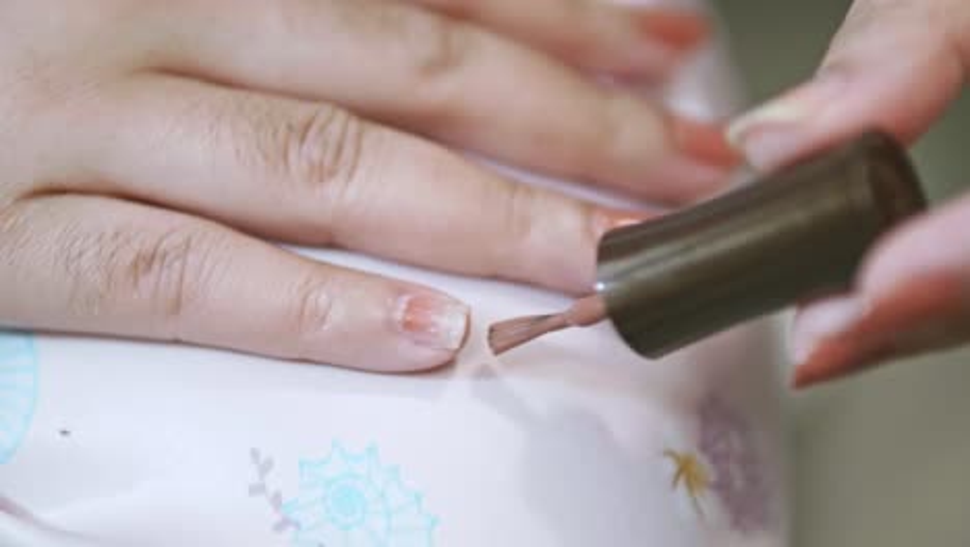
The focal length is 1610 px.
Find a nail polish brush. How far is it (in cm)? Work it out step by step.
Position in the image: (743, 251)
Edge pixels: (494, 351), (917, 177)
Size in pixels = √((917 - 494)² + (351 - 177)²) = 457 px
Physical size ≈ 5.2 cm
Distance from the camera = focal length × physical size / size in pixels = 1610 × 5.2 / 457 = 18.3 cm
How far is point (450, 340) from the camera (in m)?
0.217
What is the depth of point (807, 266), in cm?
18.2
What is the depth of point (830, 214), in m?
0.179
